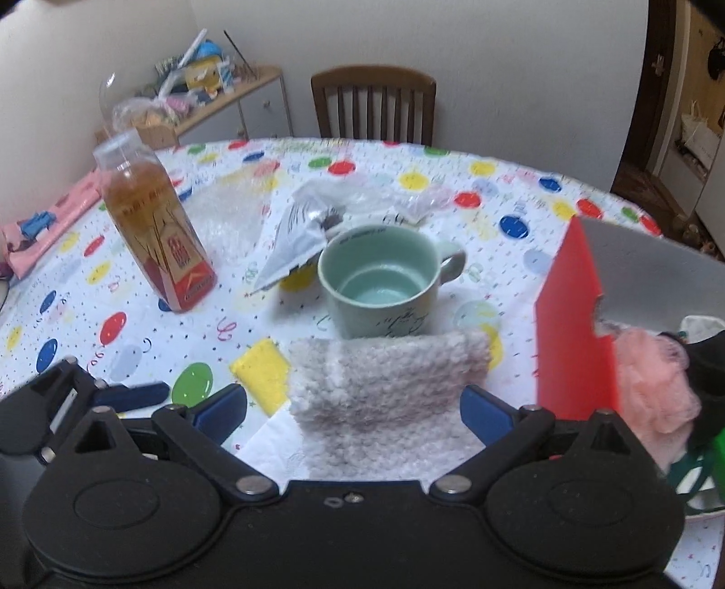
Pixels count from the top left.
(1) The green mug near x=378, y=281 is further than the folded grey-white knitted cloth near x=389, y=385 by how much in centimeters? Digits only.
Solution: 9
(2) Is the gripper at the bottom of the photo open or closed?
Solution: It is open.
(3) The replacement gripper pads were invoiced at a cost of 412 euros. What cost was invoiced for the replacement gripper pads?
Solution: 412 euros
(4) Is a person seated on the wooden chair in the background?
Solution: No, the wooden chair has no one seated on it.
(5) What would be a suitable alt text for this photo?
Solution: A gripper faces a table with a colourful balloon-patterned covering, on which various household items are placed.
(6) So is the yellow sponge near x=263, y=373 further from the camera than 61 centimeters, would you say?
Solution: no
(7) How distant is the crinkled plastic packet near x=308, y=226 from the wooden chair near x=373, y=106 in centimeters? Digits only.
Solution: 103
(8) How far off is the tea bottle near x=153, y=222 from whoever took this picture in centimeters? Digits only.
Solution: 25
